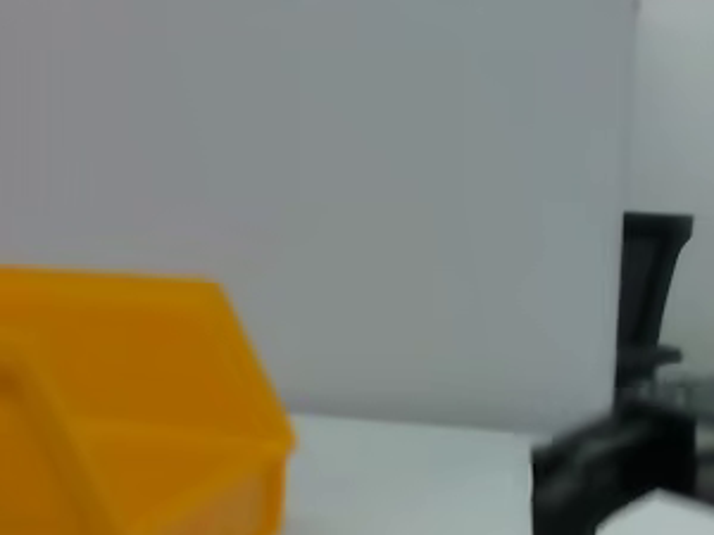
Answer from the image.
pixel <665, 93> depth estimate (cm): 267
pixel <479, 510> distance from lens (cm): 69
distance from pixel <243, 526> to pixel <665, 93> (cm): 227
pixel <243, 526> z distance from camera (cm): 52
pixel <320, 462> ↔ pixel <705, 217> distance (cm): 203
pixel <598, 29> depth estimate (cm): 83
